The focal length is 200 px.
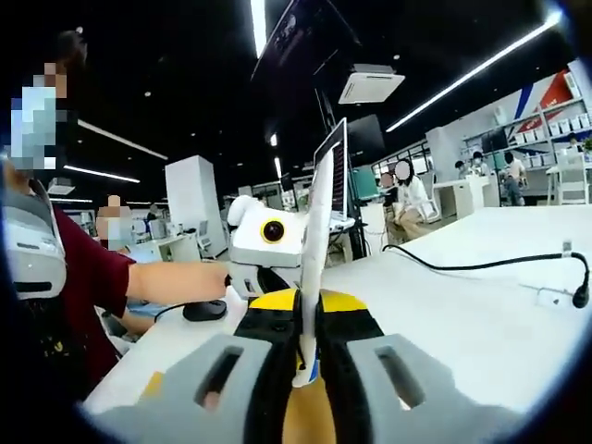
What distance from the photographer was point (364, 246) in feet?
2.052

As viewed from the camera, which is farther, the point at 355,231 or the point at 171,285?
the point at 355,231

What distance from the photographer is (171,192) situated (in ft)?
11.972

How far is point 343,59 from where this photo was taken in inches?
14.44

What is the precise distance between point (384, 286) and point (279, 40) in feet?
2.659

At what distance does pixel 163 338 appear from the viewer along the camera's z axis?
0.722 feet

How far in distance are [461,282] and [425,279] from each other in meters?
0.075

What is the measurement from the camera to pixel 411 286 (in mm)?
294

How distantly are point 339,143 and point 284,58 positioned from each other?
1.283 feet

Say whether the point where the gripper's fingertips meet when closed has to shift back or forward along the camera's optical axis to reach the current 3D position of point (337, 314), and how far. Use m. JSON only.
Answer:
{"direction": "back", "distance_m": 0.043}

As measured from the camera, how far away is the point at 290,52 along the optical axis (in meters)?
0.486

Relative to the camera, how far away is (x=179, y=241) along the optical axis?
3008 mm

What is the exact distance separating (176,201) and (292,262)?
4437mm

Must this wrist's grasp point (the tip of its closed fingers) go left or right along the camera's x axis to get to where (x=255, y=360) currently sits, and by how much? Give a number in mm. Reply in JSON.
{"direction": "left", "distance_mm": 28}

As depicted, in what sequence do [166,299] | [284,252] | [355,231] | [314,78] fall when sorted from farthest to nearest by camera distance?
[355,231] > [314,78] > [166,299] > [284,252]

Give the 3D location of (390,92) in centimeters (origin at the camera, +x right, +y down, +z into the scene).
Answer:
(151.5, -200.9, 272.0)

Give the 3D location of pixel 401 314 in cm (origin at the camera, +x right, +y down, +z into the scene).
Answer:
(14.1, 15.3, 22.5)

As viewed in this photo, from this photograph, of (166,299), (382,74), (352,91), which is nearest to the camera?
(166,299)

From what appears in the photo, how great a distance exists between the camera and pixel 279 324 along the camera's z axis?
0.242ft

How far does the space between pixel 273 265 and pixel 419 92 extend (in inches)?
172.89

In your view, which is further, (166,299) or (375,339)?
(166,299)

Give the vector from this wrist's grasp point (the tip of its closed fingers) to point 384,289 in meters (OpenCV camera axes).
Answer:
(0.138, 0.095, 0.189)

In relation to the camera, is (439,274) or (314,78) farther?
(314,78)

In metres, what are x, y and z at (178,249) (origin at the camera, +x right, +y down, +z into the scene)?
(-2.294, 0.763, 2.984)

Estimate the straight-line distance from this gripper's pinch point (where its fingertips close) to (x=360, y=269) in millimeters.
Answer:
356

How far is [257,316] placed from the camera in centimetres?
7.9

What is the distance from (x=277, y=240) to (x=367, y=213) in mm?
1890
